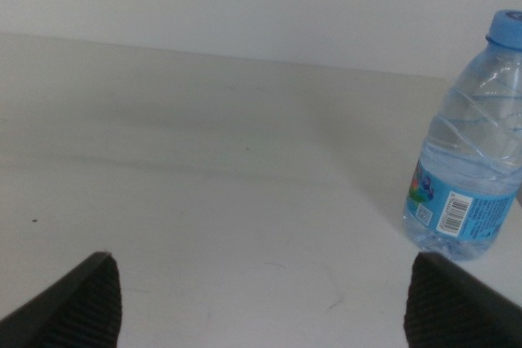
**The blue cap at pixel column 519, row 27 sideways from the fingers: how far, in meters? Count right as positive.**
+0.144

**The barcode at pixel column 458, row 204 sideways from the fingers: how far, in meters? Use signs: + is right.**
+0.132

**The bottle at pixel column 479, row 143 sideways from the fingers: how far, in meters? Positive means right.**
+0.137

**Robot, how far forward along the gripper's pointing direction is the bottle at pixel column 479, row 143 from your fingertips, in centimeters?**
18.1

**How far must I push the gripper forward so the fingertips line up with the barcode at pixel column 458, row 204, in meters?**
0.184

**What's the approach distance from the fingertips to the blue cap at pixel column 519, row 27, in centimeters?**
17.4

